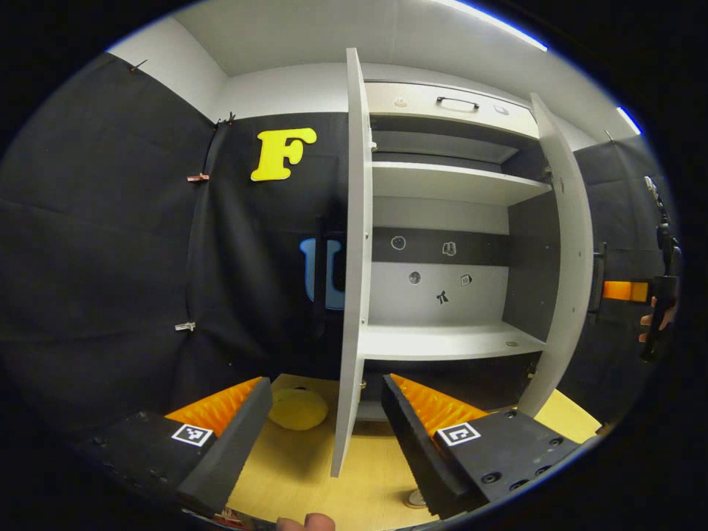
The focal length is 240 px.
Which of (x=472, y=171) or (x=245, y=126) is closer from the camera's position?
(x=472, y=171)

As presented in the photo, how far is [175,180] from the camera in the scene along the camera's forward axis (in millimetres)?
696

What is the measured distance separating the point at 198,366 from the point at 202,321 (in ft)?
0.823

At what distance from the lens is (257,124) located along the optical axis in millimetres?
900

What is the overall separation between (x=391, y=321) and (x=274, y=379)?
576 millimetres

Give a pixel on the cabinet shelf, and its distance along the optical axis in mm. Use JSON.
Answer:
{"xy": [445, 341], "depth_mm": 561}

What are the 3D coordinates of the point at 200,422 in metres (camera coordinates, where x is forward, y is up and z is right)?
(0.070, -0.086, -0.070)

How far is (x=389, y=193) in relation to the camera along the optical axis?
0.719 metres

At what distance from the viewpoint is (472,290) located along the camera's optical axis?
756 millimetres

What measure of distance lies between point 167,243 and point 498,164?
1295 mm

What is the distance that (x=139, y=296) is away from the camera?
0.554 metres

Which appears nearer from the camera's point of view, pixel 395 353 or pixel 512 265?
pixel 395 353

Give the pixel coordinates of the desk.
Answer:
[297, 479]

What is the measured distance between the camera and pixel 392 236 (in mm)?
768

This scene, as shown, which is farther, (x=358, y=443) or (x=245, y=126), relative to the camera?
(x=245, y=126)

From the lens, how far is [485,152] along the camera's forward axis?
614mm

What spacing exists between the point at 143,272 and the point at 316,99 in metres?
1.205

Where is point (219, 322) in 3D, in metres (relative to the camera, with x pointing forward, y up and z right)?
(0.824, -0.267, -0.544)

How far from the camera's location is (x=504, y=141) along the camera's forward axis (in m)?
0.492
